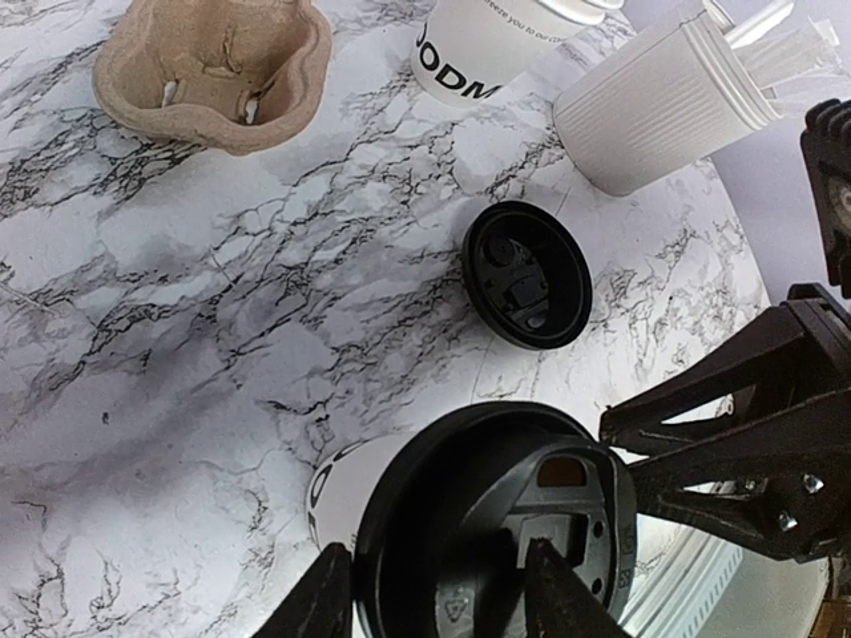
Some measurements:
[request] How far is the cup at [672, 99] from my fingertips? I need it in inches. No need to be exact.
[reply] 12 inches from the fingertips.
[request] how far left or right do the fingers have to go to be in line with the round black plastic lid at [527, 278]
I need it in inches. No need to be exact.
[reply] I'd say 2 inches right.
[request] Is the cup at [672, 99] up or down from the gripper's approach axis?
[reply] To aim directly at the cup at [672, 99], the end effector must shift, in its own frame, up.
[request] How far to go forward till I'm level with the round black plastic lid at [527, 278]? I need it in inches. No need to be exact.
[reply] The round black plastic lid at [527, 278] is 8 inches ahead.
